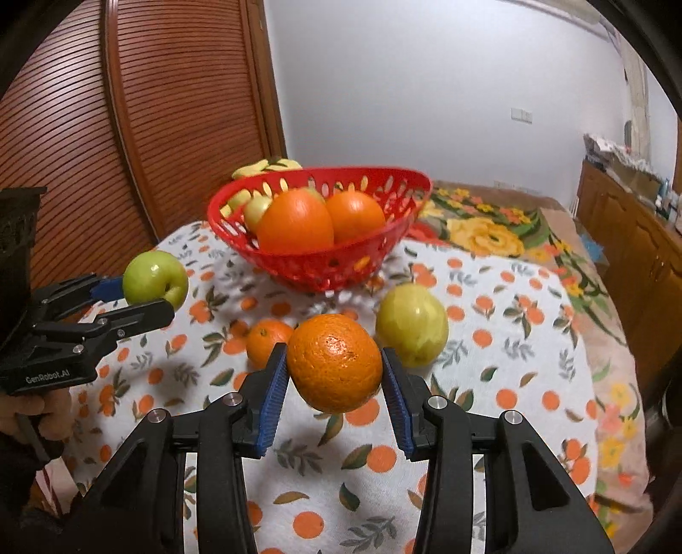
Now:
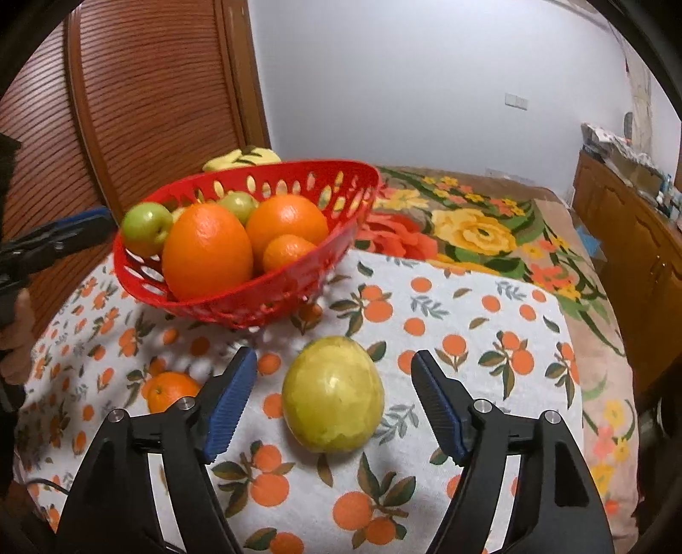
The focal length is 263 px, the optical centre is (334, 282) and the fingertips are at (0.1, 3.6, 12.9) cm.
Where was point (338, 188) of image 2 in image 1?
[388, 189]
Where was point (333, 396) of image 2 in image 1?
[422, 313]
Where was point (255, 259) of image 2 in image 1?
[335, 234]
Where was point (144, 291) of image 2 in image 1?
[248, 250]
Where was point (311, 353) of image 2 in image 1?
[399, 290]
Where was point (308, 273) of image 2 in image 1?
[379, 247]
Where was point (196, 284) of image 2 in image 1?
[296, 247]
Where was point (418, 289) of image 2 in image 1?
[453, 266]
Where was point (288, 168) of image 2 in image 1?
[344, 172]
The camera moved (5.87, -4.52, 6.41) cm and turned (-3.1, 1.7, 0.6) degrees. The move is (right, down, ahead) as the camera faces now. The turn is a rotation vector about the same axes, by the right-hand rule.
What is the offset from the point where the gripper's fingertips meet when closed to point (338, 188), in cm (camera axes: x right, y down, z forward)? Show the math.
Match in image 1: (388, 189)
Lens distortion: too large to triangulate
Depth ≈ 26.9 cm
Right of the camera ≈ 0.5 cm
Down from the camera ≈ -10.1 cm
From the fingertips = (right, down, depth) - fingertips = (0.5, -10.1, 26.9) - (0.1, 3.6, 12.9) = (0.4, -13.7, 14.0) cm
Is that point where the fingertips would close? no
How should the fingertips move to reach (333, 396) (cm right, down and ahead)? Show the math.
Match in image 1: (422, 313)
Lens distortion: too large to triangulate
Depth ≈ 12.2 cm
Right of the camera ≈ 0.0 cm
Down from the camera ≈ 5.7 cm
From the fingertips = (right, down, depth) - fingertips = (0.0, 5.7, 12.2) - (0.1, 3.6, 12.9) = (-0.1, 2.1, -0.7) cm
Is that point where the fingertips would close? maybe
